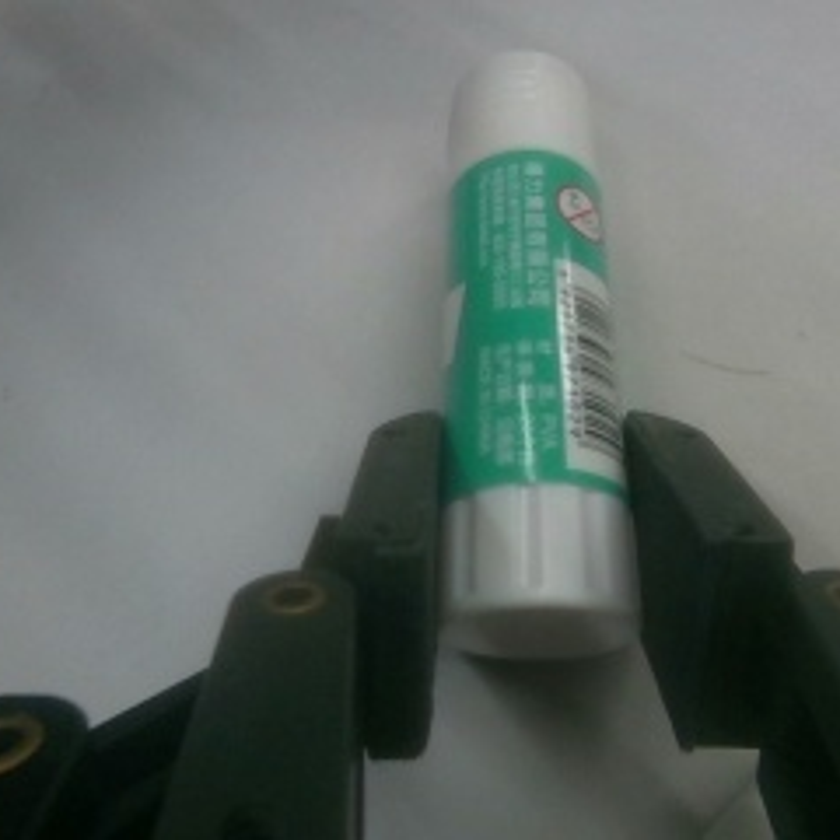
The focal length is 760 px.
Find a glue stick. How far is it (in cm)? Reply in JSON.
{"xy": [540, 568], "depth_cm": 7.1}
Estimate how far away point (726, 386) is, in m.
0.123
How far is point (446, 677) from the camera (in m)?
0.103
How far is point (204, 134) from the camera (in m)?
0.156
